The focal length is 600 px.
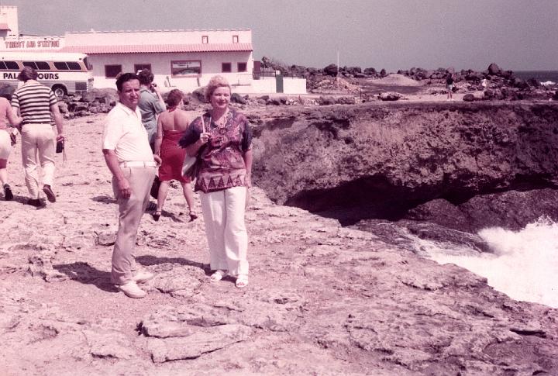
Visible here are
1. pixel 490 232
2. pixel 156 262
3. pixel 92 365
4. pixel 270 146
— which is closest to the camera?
pixel 92 365

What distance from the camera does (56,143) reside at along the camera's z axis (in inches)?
296

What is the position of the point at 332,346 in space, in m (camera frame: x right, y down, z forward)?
(0.37, 1.09, 4.08)

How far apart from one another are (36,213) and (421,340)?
4.98m

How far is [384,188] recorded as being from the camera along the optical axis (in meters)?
12.3

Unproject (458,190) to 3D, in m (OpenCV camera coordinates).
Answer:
(3.83, 0.05, 12.71)

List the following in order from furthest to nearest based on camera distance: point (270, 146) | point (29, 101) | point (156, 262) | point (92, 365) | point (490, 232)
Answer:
point (490, 232), point (270, 146), point (29, 101), point (156, 262), point (92, 365)

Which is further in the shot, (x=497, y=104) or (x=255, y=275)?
(x=497, y=104)

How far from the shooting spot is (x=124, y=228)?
4.67 metres

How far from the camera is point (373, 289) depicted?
514 centimetres

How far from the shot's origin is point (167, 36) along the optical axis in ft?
113

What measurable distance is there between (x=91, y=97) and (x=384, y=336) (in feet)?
61.4

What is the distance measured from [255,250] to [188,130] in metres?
1.90

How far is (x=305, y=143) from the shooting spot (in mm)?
11289

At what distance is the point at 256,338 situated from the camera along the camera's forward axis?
4184 mm

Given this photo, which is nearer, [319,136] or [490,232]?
[319,136]

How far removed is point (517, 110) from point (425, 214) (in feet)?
10.1

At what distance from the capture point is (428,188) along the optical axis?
1239 cm

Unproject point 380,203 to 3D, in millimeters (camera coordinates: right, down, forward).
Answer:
(2303, 353, 13555)

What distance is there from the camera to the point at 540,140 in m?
12.2

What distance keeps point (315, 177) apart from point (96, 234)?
557 centimetres

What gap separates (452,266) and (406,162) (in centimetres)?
636

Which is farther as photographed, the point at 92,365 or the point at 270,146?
the point at 270,146
